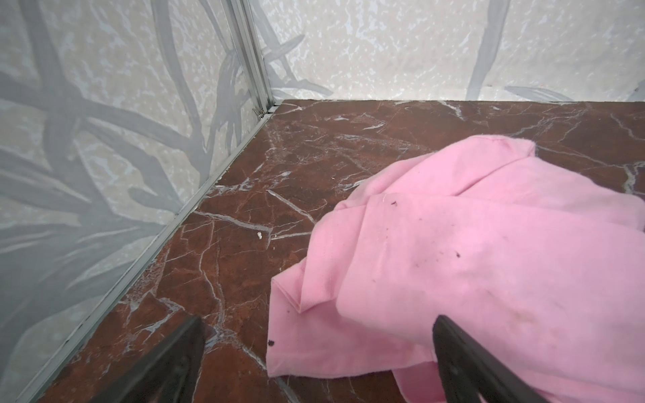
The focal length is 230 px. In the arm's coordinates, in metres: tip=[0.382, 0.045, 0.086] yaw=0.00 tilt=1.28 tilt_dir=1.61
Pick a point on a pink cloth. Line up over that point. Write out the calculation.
Pink cloth: at (475, 234)
Where the gripper would land: (334, 374)
Error right in the image ≈ 0.087 m
Error up in the image ≈ 0.046 m
Image right, in the arm's axes = (cos(yaw), sin(yaw)) = (cos(0.00), sin(0.00)) = (1.000, 0.000)
Image up, in the arm's axes = (-sin(yaw), cos(yaw)) = (0.000, 1.000)
Move = error right × image right + error up × image up = 0.087 × (1.000, 0.000) + 0.046 × (0.000, 1.000) = (0.087, 0.046) m
Target = tip + move = (0.382, 0.045) + (0.087, 0.046) = (0.469, 0.091) m
Distance to move = √(0.087² + 0.046²) = 0.098 m
Lined up to begin with (within 0.02 m)? 0.098 ≥ 0.02, so no
